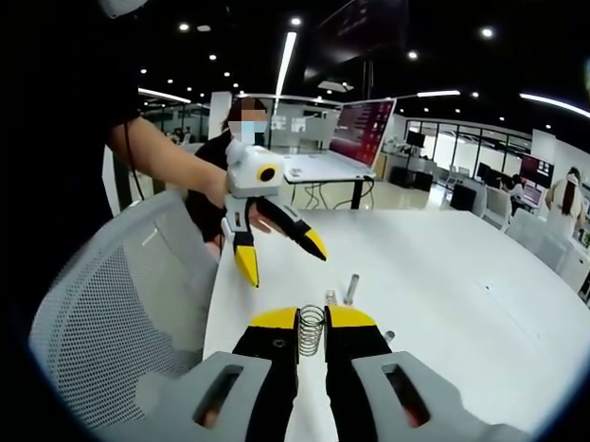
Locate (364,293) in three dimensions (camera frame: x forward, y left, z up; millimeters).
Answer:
(330, -123, -132)

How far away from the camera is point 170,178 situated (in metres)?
0.29

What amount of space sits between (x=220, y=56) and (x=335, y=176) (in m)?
4.67

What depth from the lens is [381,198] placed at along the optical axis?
3662 mm

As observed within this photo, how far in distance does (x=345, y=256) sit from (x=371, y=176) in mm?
252

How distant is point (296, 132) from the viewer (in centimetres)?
527.0

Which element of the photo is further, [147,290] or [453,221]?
[453,221]

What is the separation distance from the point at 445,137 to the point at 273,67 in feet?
17.02

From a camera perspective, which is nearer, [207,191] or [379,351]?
[379,351]

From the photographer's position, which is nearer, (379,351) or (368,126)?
(379,351)

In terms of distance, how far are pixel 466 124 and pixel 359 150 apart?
614.8cm

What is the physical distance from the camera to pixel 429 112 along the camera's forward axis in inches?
175.33

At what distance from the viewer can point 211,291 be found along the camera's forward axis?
1.071 ft

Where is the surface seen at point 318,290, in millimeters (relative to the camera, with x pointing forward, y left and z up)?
(339, -41, -122)

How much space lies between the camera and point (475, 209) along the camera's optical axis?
9.862 feet

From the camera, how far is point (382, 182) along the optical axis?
16.153 feet

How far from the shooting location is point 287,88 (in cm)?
491.4

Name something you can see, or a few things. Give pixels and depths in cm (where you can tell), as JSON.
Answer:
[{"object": "spring", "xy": [312, 329], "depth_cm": 11.1}, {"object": "mesh chair", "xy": [99, 309]}]
